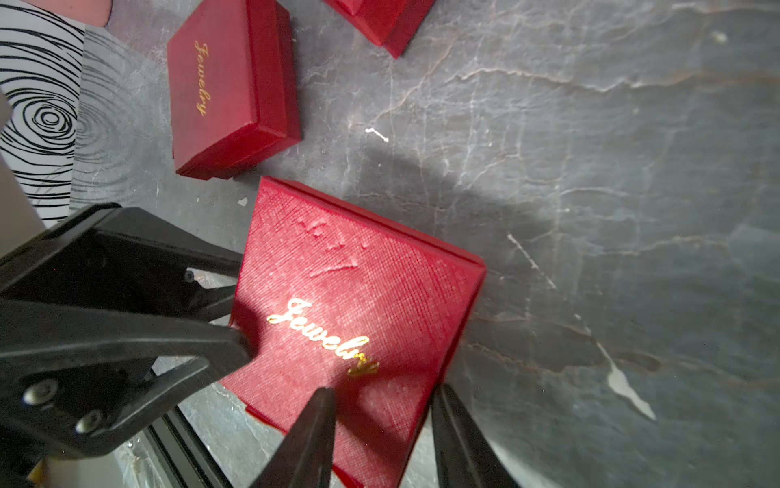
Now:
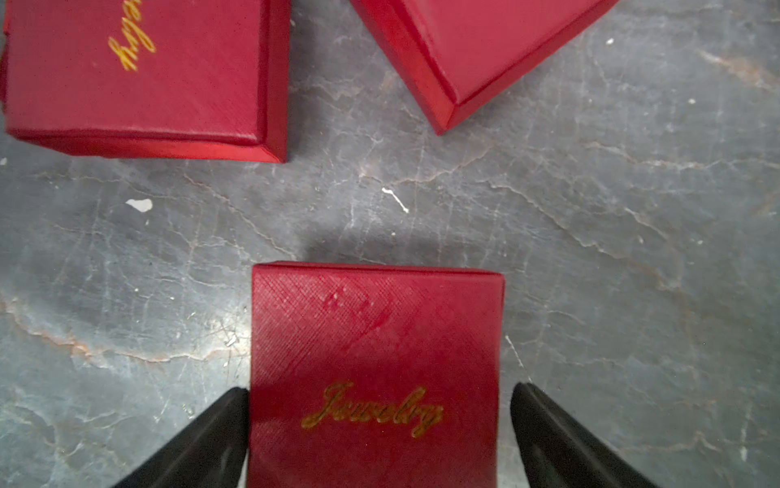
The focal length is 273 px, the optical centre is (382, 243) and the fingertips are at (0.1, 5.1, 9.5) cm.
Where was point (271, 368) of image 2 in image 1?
[256, 263]
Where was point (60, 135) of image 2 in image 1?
[189, 166]
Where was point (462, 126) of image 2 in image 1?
[421, 37]
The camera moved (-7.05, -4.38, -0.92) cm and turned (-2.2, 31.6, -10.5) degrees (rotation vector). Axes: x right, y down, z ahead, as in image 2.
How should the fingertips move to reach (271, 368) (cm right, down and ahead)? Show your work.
Match in image 1: (256, 263)
Lens distortion: small
With the camera's turn undone = (256, 263) rotated by (2.2, -31.6, 10.5) degrees = (-29, 203)
Shift in x = -29 - 271 = -300 px
Pixels from centre = -29 - 382 = -411 px
Depth = (focal length · move right - pixels from centre · move ahead) / shift = (273 · (-7.05) - (-411) · (-0.92)) / (-300) = (-1924.65 - 378.12) / (-300) = -2302.77 / (-300) = 7.7 cm
Right of the camera ≈ -3.1 cm
Down from the camera ≈ 3.3 cm
Offset = (right, down, depth) - fingertips = (-3.1, 3.3, 7.7) - (0.1, 5.1, 9.5) = (-3.2, -1.8, -1.8) cm
Would closing now pinch that exact spot? no
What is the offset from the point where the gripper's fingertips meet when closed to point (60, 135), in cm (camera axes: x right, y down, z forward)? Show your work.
Match in image 1: (189, 166)
Lens distortion: small
With the camera's turn undone = (189, 166) rotated by (2.2, -31.6, 10.5) degrees = (-213, -26)
Shift in x = -213 - 60 = -273 px
Pixels from centre = -213 - 382 = -595 px
Depth = (focal length · move right - pixels from centre · move ahead) / shift = (273 · (-7.05) - (-595) · (-0.92)) / (-273) = (-1924.65 - 547.4) / (-273) = -2472.05 / (-273) = 9.1 cm
Right of the camera ≈ -10.8 cm
Down from the camera ≈ -3.3 cm
Offset = (right, down, depth) - fingertips = (-10.8, -3.3, 9.1) - (0.1, 5.1, 9.5) = (-10.9, -8.4, -0.4) cm
Would closing now pinch that exact spot? no
